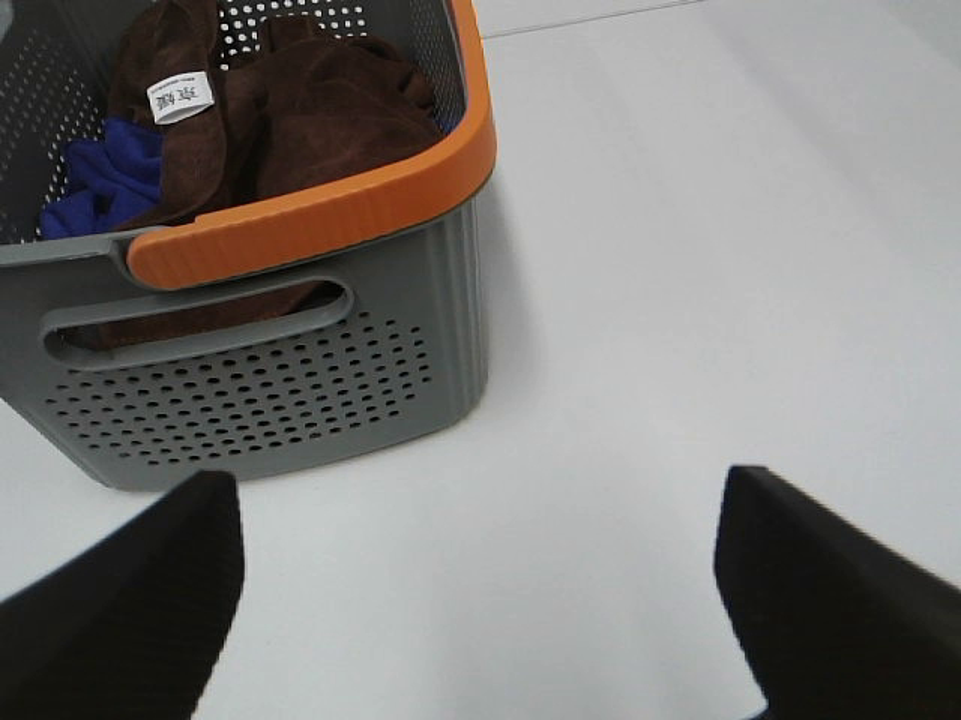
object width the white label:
3.4 cm
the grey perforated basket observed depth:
34.7 cm
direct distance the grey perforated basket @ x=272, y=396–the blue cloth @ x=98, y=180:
21.2 cm
